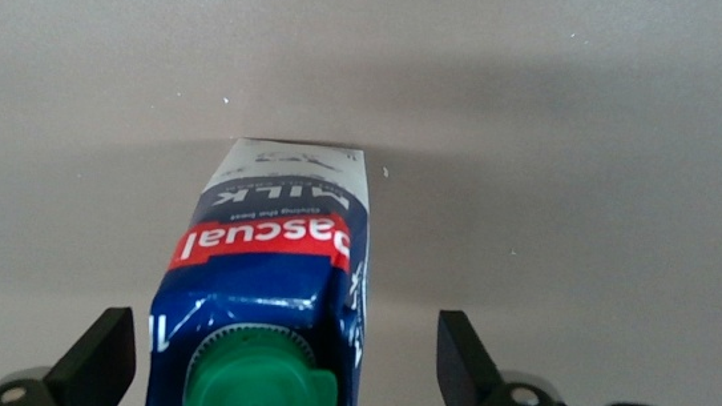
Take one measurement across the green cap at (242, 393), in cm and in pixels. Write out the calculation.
True size ≈ 3.5 cm
Edge pixels: (185, 393), (337, 393)
Size in the image = 337 − 185 = 152 px
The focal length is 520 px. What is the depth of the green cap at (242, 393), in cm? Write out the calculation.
Distance from the camera = focal length × true size ÷ size in the image = 520 × 3.5 ÷ 152 = 12.0 cm
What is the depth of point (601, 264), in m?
0.319
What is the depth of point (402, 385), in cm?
34.0
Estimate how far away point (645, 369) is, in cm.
33.5
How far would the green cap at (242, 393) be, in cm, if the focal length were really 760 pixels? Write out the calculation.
Distance from the camera = focal length × true size ÷ size in the image = 760 × 3.5 ÷ 152 = 17.5 cm
